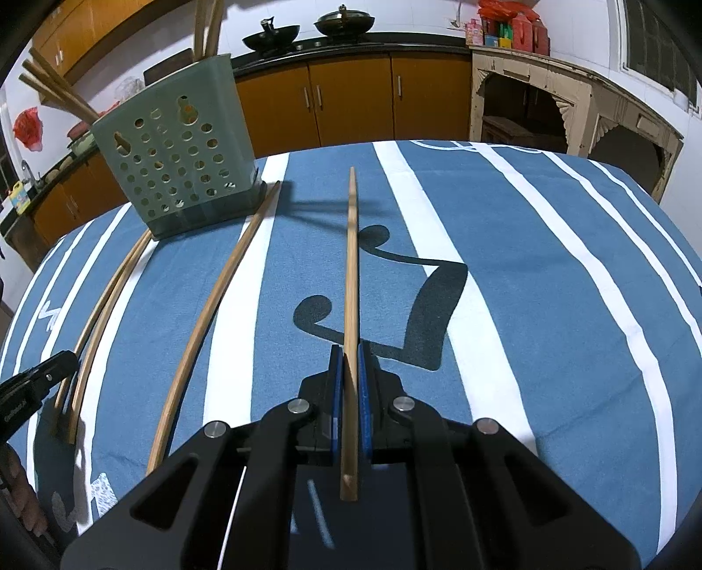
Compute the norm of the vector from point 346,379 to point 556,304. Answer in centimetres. 14 cm
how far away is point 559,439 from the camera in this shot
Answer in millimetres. 86 mm
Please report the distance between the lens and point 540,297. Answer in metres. 0.14 m
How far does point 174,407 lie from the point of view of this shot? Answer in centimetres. 12 cm
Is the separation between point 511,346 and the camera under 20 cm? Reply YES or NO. YES
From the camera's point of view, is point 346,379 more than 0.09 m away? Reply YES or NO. YES
